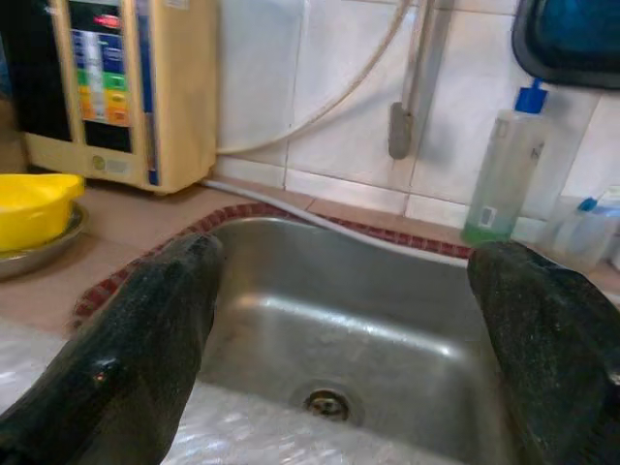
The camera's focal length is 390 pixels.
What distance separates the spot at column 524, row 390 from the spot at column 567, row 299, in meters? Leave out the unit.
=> 0.022
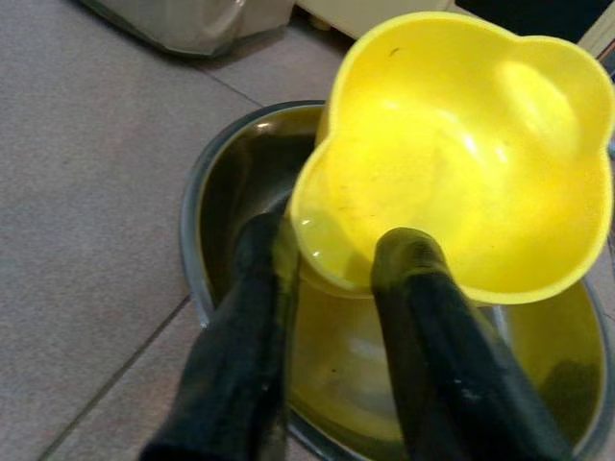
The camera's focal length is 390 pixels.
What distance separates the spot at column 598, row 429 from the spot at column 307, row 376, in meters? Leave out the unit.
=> 0.094
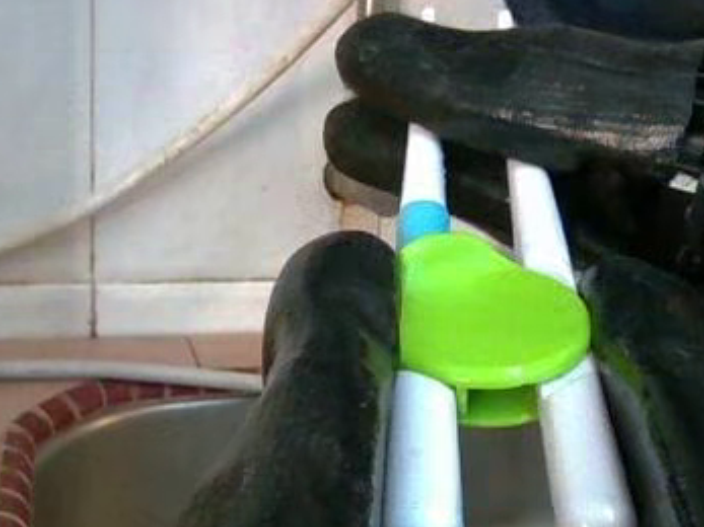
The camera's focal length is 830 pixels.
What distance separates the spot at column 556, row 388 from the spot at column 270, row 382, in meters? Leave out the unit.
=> 0.030
